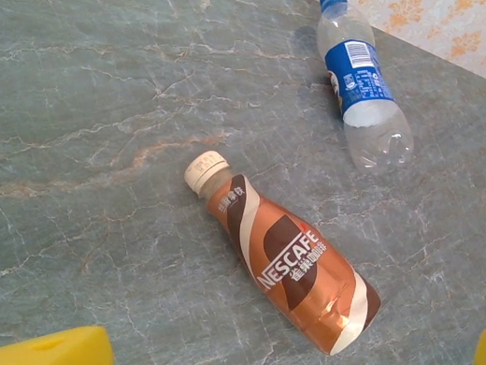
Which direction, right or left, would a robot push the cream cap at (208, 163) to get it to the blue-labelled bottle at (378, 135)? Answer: Right.
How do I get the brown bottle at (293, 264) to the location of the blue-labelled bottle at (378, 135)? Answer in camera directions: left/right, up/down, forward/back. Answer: 3.3 inches to the right, 4.2 inches up, 4.4 inches forward.
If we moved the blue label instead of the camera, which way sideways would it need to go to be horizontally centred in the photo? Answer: Left.
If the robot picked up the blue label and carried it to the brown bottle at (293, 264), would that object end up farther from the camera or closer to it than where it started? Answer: Closer.
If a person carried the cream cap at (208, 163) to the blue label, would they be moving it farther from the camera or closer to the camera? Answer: Farther.
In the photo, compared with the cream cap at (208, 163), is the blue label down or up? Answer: Up.
